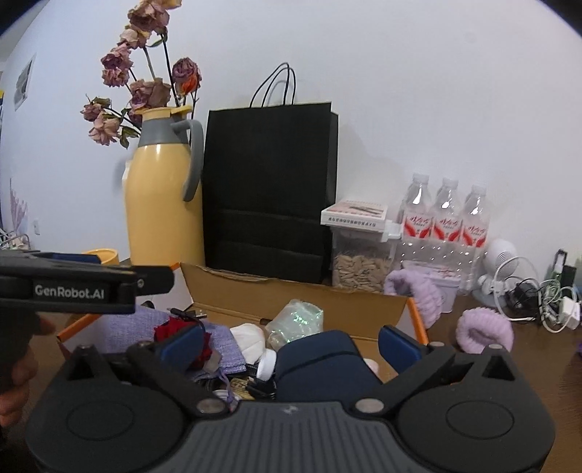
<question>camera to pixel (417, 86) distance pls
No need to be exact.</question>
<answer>Approx. 0.42 m.</answer>
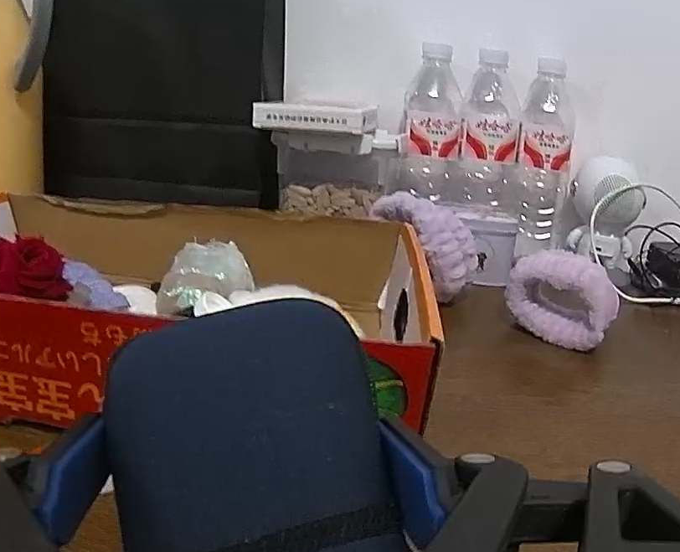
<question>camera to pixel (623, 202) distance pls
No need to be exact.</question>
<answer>Approx. 0.62 m.</answer>
